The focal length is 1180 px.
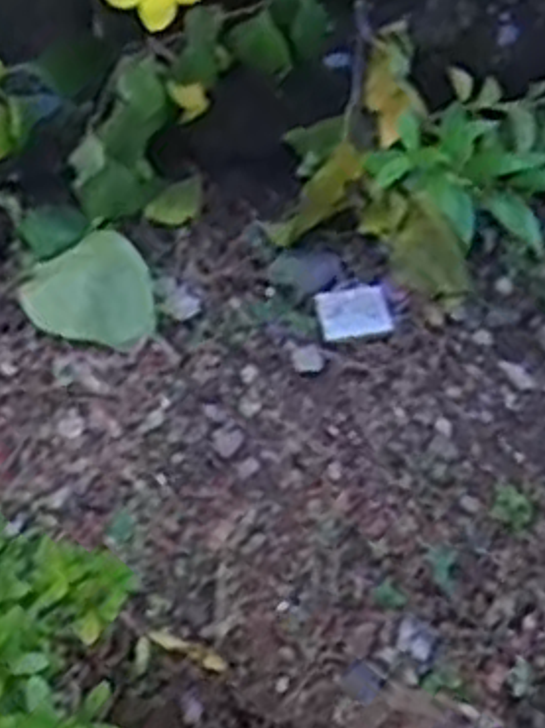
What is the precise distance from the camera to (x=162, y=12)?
73.2 cm

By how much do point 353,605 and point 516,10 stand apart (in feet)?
1.396

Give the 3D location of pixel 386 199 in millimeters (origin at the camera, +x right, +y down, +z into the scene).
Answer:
(82, -118, 843)

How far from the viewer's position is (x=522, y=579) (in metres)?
0.697

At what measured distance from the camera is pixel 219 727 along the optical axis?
628 mm

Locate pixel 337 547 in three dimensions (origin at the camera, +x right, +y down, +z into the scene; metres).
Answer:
(0.039, 0.108, 0.698)

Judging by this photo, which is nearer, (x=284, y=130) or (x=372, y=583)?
(x=372, y=583)

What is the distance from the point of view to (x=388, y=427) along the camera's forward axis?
75.4 cm

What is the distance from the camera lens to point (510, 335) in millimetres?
806

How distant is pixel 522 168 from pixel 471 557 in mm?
233

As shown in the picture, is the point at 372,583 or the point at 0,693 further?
the point at 372,583

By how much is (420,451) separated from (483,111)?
0.247 metres

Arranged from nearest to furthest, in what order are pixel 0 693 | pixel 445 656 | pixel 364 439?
pixel 0 693 < pixel 445 656 < pixel 364 439

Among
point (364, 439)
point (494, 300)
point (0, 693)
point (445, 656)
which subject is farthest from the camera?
point (494, 300)

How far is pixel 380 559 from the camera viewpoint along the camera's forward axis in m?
0.696

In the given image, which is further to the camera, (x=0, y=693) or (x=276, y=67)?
(x=276, y=67)

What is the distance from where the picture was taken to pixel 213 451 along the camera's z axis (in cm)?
75.3

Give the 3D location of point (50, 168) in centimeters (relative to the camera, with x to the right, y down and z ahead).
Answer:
(-16.2, -14.3, 86.9)

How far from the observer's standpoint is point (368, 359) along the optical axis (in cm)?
78.4

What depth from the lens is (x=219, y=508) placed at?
28.27 inches

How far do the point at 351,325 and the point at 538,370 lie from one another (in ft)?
0.431

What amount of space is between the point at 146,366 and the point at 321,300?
0.430 feet

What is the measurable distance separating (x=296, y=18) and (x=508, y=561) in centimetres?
36.5
